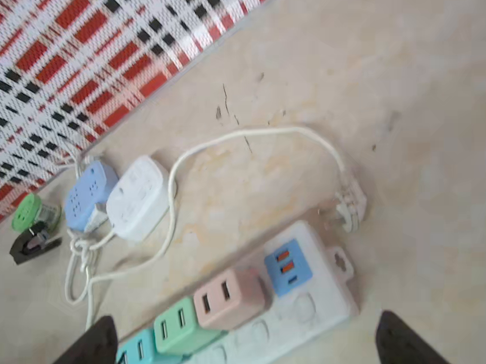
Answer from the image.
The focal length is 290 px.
(1) Which way, right or left, should a helper shove the white power strip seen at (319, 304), as seen by the camera, so the gap between it and the gripper shrinks?
Solution: left
(2) If the camera photo were rotated 180 degrees, which side of the white socket block seen at (139, 202) would the white power strip appear on: right or left?
Solution: left
(3) With view-space z negative in front of the camera, would the white socket block seen at (139, 202) or the white power strip have a z of greater magnitude? Answer the white power strip or the white socket block seen at (139, 202).
Solution: the white socket block
